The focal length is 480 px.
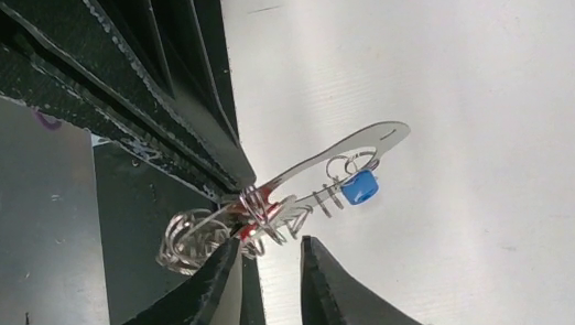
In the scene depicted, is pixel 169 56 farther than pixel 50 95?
Yes

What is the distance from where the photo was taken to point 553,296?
0.40 metres

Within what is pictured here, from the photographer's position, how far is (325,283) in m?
0.10

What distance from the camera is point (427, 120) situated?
441 millimetres

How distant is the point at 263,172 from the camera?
1.526 ft

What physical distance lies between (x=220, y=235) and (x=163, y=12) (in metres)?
0.08

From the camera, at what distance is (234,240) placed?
140 mm

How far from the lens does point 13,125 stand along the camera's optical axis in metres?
0.53

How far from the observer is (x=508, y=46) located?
43.7 centimetres

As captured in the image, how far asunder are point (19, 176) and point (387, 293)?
412 mm

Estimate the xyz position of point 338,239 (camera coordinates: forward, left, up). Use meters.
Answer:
(0.442, -0.047, -0.072)

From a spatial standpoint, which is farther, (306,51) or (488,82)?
(306,51)

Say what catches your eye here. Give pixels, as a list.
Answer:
- bright blue key (360,187)
- red key (267,193)

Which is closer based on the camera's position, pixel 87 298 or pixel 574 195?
pixel 574 195

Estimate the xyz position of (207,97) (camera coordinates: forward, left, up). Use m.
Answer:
(0.159, 0.027, 0.021)

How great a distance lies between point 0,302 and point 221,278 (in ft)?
1.69

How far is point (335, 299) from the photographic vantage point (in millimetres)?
93

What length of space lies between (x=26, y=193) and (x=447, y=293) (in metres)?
0.45
